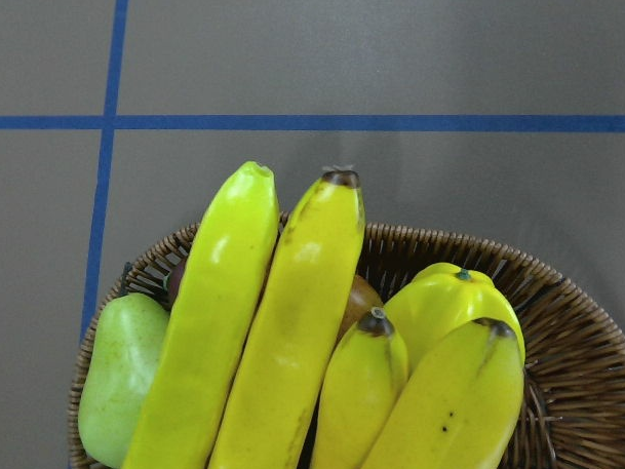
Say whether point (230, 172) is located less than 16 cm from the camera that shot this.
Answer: No
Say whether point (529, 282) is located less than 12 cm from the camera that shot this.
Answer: No
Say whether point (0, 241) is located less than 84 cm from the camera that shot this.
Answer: Yes
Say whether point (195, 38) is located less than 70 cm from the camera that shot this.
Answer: Yes
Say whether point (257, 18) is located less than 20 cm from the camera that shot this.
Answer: No
